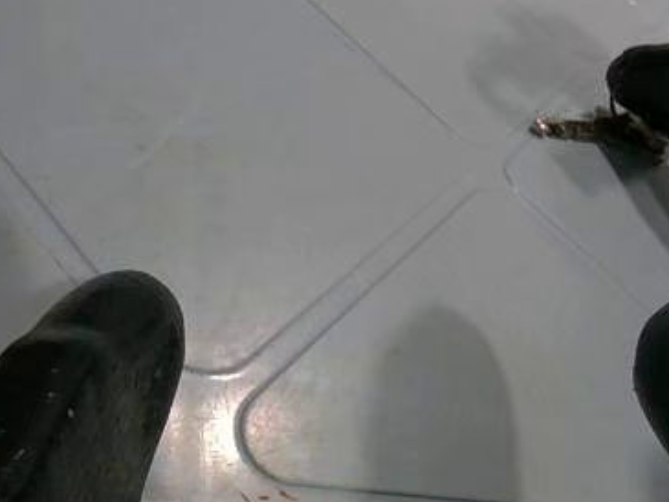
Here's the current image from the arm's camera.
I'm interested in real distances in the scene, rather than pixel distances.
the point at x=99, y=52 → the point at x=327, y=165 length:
54 mm
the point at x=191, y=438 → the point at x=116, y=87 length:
81 mm
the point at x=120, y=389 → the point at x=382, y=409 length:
54 mm
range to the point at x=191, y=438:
107 mm
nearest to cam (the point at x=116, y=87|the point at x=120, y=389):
the point at x=120, y=389
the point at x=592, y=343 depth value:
156 mm
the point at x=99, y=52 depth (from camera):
161 mm
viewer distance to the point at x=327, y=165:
165 mm
